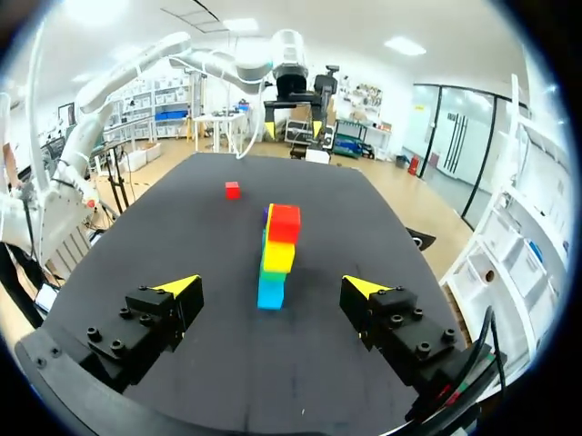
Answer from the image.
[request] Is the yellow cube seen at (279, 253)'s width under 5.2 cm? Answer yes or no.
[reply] Yes.
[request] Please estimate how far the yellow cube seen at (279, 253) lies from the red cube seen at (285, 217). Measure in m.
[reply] 0.039 m.
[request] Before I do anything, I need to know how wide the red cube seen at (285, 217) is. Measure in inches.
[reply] 1.1 in.
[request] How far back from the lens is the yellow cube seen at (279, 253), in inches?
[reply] 7.7 in.
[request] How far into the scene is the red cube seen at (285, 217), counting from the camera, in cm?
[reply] 19.0 cm.
